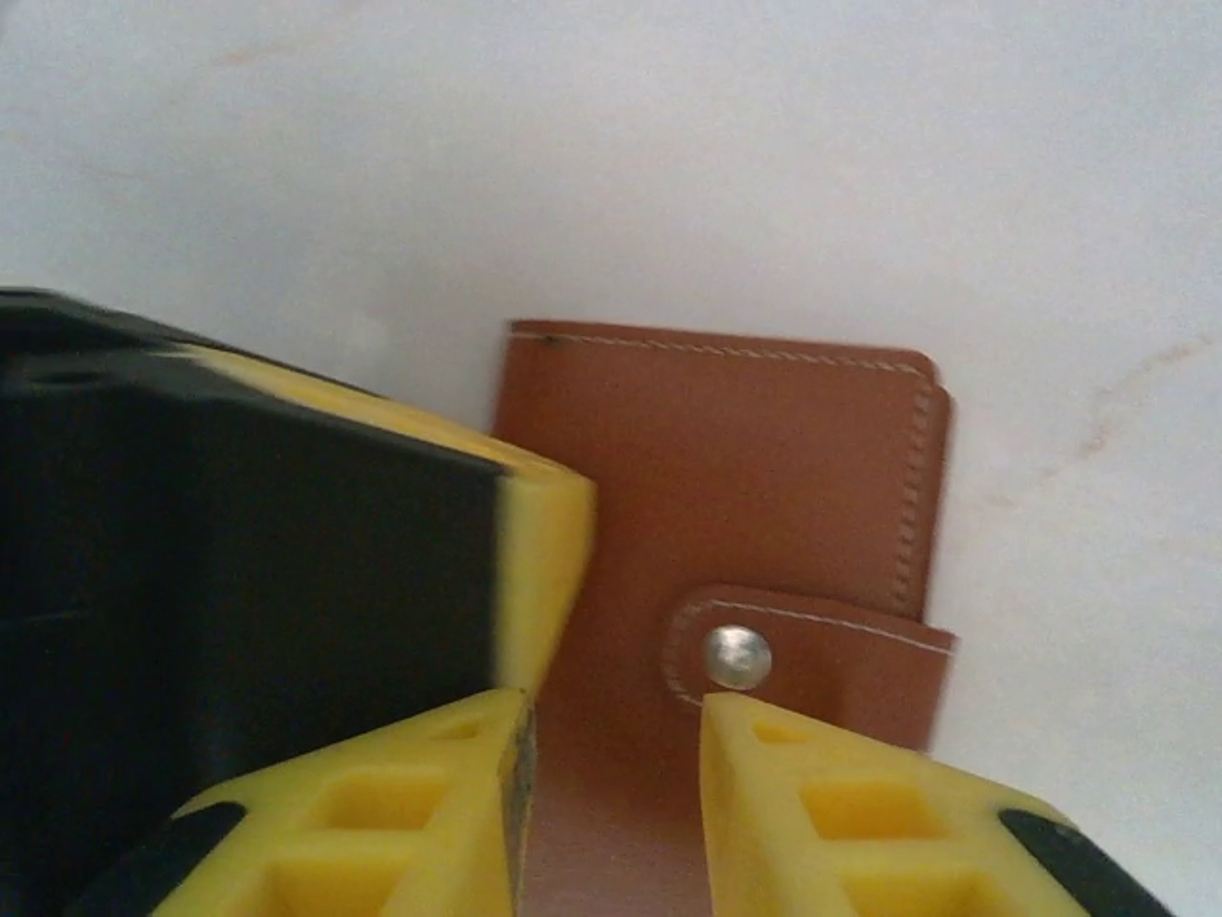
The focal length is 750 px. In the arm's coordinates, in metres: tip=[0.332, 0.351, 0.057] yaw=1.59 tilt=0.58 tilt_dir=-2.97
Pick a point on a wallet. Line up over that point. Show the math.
Wallet: pixel (766, 472)
Spot straight below the gripper: (635, 682)
Gap right in the picture ≈ 0.021 m
Gap up in the picture ≈ 0.034 m
Picture right, in the arm's axes = (cos(yaw), sin(yaw)) = (cos(1.59), sin(1.59)) = (-0.019, 1.000)
Picture up, in the arm's axes = (-sin(yaw), cos(yaw)) = (-1.000, -0.019)
Move = gap right * picture right + gap up * picture up = 0.021 * (-0.019, 1.000) + 0.034 * (-1.000, -0.019) = (-0.034, 0.020) m
New position = tip + move = (0.332, 0.351) + (-0.034, 0.020) = (0.298, 0.371) m
Distance to move = sqrt((-0.034)^2 + 0.020^2) = 0.039 m
Lined up before moving (within 0.02 m)? 0.039 >= 0.02, so no
